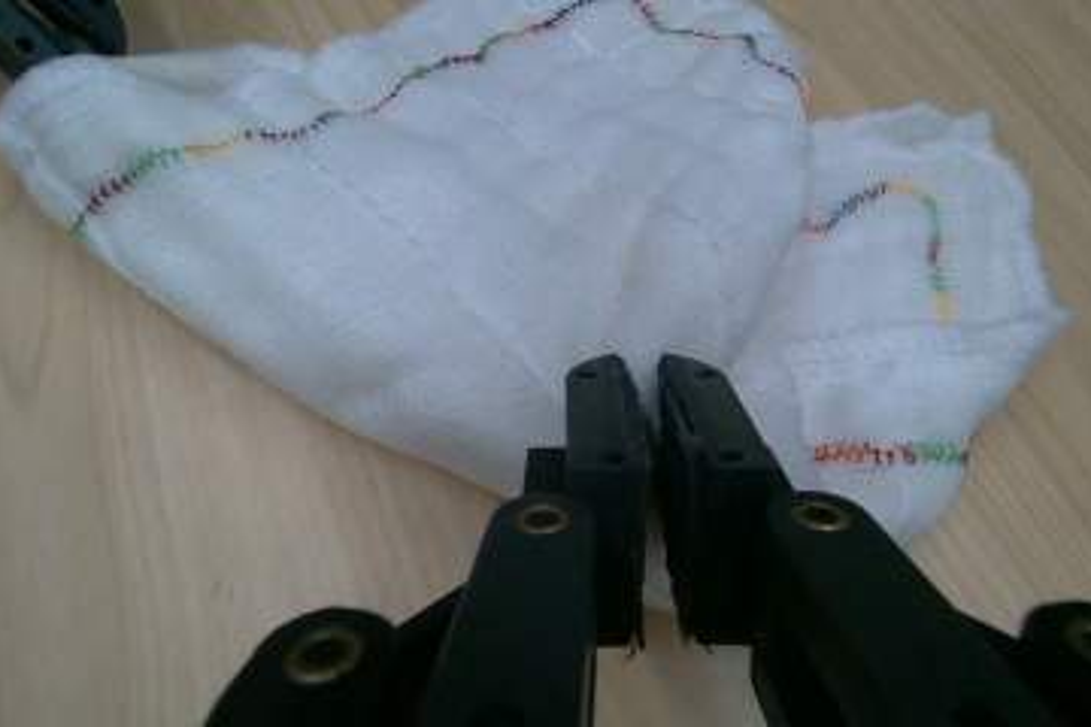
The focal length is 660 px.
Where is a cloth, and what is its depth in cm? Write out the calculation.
Location: (507, 192)
Opposite edges: (25, 180), (1049, 295)
Size in the image = √((1049 - 25)² + (295 - 180)²) = 1030 px
True size ≈ 22.1 cm
Distance from the camera = focal length × true size / size in the image = 660 × 22.1 / 1030 = 14.2 cm
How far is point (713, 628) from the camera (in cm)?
7.8
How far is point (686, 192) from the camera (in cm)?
14.4
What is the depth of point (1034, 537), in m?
0.15
